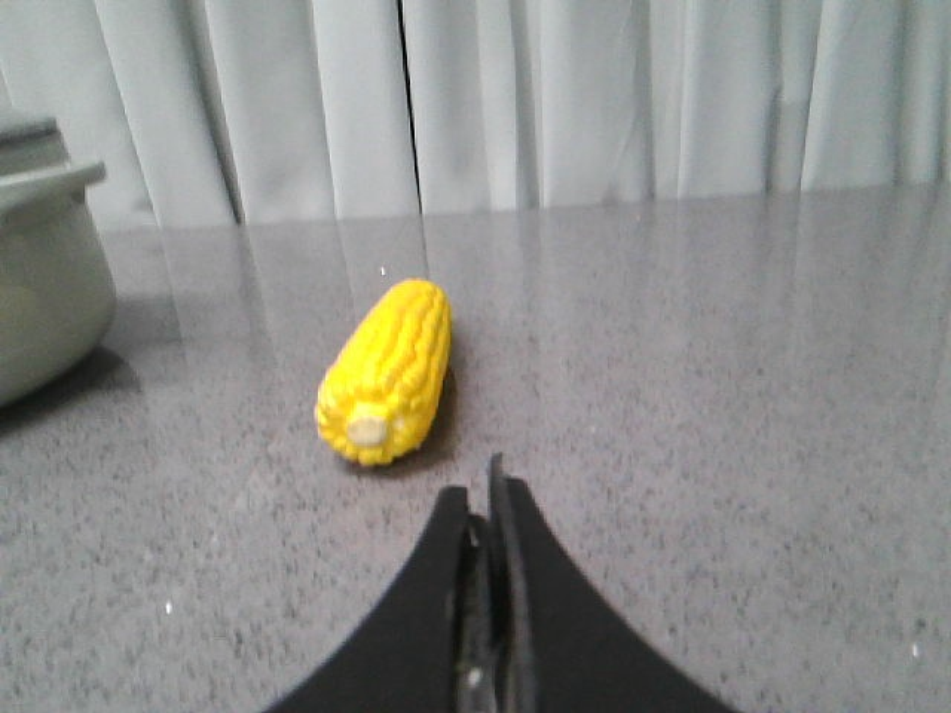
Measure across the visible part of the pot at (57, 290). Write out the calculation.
Physical span ≈ 13.2 cm
Opposite edges: (57, 132), (57, 375)
Span in the image = 375 − 132 = 243 px
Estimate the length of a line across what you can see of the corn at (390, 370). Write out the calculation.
Physical span ≈ 5.0 cm
Opposite edges: (343, 347), (439, 395)
Span in the image = √((439 − 343)² + (395 − 347)²) = 107 px
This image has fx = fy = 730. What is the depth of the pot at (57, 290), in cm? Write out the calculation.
Distance = focal length × physical span / span in the image = 730 × 13.2 / 243 = 39.7 cm
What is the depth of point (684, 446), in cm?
31.3
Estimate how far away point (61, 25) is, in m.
0.71
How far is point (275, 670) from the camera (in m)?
0.22
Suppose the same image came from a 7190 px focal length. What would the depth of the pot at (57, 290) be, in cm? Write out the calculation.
Distance = focal length × physical span / span in the image = 7190 × 13.2 / 243 = 390.6 cm
